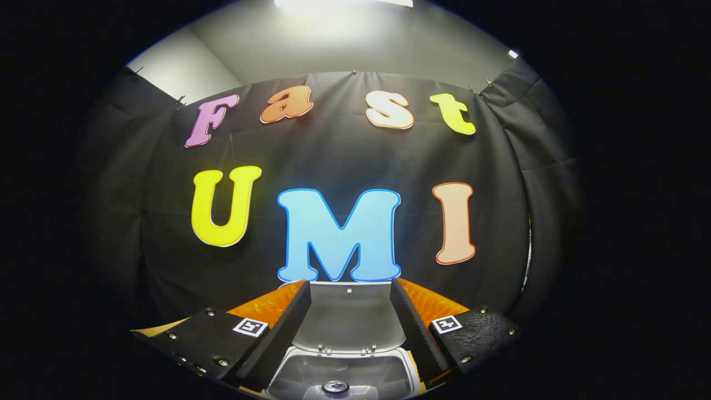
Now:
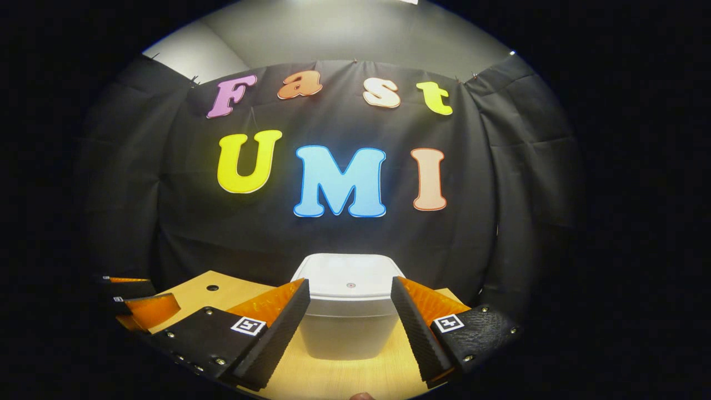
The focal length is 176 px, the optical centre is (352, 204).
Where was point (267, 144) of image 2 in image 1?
[244, 185]
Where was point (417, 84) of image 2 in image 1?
[431, 97]
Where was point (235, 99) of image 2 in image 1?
[214, 124]
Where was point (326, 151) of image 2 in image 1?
[318, 197]
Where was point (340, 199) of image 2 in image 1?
[339, 262]
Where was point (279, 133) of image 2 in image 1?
[258, 170]
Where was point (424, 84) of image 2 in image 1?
[439, 97]
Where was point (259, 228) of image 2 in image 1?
[242, 288]
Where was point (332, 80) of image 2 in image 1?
[326, 96]
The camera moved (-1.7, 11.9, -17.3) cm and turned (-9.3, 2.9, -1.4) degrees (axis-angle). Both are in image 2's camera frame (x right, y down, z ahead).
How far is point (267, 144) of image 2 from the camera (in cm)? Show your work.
In image 1: (244, 185)
Lens distortion: too large to triangulate
Estimated depth: about 61.3 cm
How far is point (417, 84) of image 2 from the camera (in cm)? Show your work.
In image 1: (431, 97)
Lens distortion: too large to triangulate
Estimated depth: about 68.4 cm
